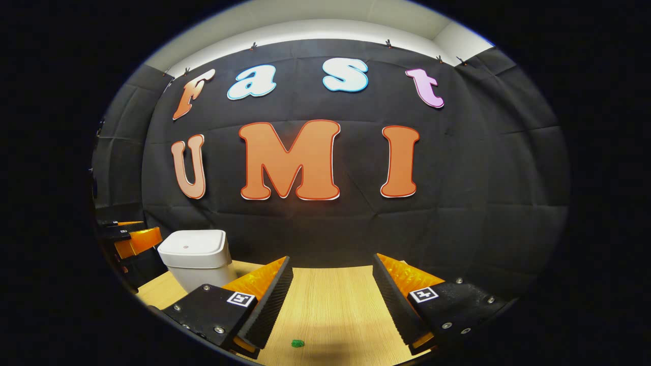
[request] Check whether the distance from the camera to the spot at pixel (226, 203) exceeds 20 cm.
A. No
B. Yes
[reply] B
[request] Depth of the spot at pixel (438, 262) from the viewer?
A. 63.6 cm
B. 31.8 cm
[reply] A
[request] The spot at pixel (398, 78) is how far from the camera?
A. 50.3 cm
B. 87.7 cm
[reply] A
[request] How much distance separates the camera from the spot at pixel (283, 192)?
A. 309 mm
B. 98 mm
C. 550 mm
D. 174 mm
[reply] C
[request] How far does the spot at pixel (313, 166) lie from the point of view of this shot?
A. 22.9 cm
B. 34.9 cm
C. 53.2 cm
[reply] C
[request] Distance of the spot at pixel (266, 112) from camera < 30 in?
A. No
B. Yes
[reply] B
